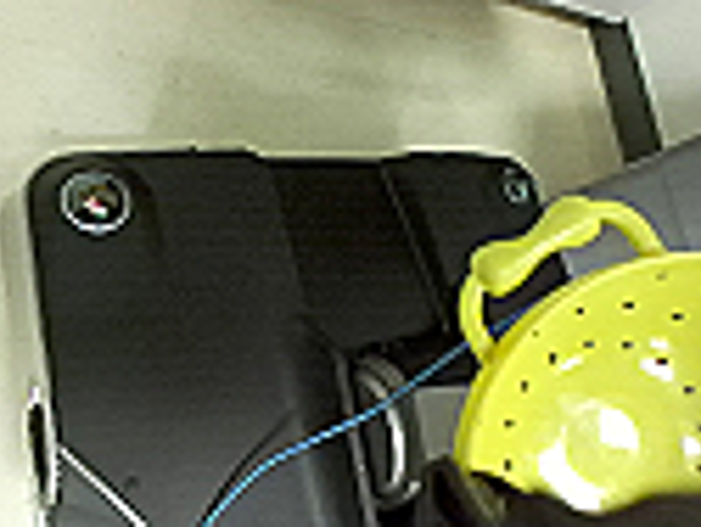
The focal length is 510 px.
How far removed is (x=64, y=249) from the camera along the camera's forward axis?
16.76 inches

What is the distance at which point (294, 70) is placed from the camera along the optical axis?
3.024 feet

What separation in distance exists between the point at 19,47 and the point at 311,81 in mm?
442

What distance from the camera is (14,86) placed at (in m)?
0.71

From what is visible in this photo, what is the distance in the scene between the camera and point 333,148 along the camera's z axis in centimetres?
92.9

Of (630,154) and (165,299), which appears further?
(630,154)

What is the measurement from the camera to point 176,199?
0.48 meters

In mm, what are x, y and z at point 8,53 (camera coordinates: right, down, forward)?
(-466, -288, 712)

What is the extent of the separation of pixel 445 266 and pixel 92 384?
385 mm

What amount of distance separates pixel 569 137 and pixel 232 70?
0.87 meters

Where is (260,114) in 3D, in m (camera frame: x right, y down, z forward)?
(-0.151, -0.252, 0.869)

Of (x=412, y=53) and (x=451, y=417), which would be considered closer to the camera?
(x=451, y=417)

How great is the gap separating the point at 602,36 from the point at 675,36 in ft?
0.62

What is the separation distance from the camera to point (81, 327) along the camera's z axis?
0.41m

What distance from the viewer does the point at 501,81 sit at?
1197 mm

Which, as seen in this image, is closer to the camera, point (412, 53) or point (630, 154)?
point (412, 53)

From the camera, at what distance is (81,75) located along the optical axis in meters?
0.75

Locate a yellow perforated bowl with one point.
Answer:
[664,378]
